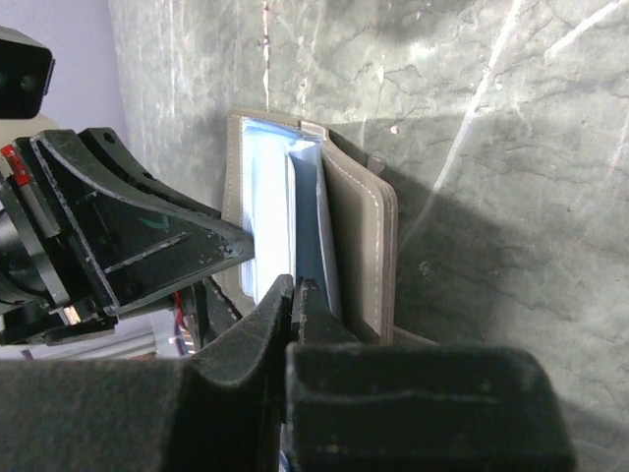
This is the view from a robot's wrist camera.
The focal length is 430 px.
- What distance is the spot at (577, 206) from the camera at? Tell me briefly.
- 8.7 centimetres from the camera.
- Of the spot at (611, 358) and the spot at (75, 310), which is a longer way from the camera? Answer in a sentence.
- The spot at (75, 310) is further.
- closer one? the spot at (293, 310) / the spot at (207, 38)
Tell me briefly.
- Closer: the spot at (293, 310)
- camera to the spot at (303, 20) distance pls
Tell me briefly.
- Roughly 16.4 centimetres.
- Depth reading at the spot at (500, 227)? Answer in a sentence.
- The camera is 10.4 centimetres from the spot at (500, 227).
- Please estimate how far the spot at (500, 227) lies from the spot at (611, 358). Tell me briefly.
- Roughly 3.6 centimetres in a straight line.
